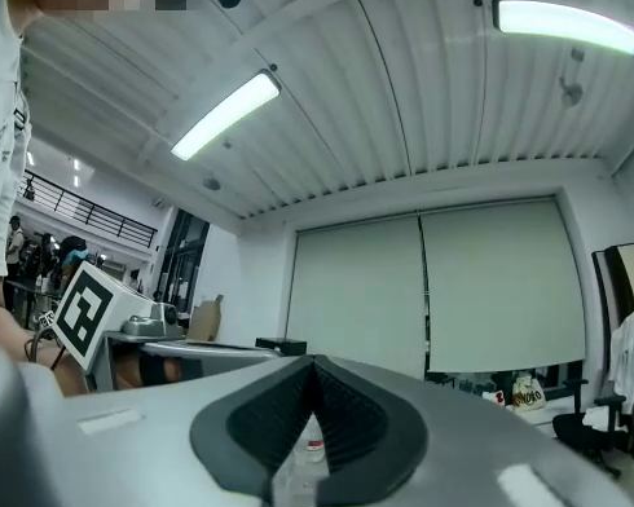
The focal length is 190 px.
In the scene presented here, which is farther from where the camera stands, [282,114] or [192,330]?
[192,330]

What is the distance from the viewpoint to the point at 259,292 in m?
2.92

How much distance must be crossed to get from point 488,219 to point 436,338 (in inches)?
59.15

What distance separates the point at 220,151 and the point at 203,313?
290.1cm

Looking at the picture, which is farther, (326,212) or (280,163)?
(326,212)

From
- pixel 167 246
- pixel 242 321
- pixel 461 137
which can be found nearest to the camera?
pixel 461 137

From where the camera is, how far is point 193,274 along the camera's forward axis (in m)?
4.71

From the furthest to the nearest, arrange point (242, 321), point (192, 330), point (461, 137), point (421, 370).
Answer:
point (192, 330), point (242, 321), point (421, 370), point (461, 137)

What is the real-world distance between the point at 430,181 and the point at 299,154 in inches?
60.95

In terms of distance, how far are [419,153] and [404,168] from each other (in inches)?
11.08

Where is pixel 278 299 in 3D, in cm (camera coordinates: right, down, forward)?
(-54.5, 65.3, 270.7)

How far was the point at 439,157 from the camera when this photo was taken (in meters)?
1.83

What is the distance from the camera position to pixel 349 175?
2311mm

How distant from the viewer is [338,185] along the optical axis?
8.255 ft

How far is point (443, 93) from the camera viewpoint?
1171 millimetres

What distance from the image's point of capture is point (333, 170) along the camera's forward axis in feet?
7.36

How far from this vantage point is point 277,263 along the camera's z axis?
9.603ft

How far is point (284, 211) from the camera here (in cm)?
308.5

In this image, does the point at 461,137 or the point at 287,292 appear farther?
the point at 287,292

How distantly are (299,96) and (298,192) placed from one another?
1.40 metres

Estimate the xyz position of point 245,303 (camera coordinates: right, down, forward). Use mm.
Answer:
(-1162, 801, 2996)

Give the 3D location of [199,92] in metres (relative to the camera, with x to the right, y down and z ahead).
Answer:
(-0.931, -1.292, 1.170)

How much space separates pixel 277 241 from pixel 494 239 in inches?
115.67
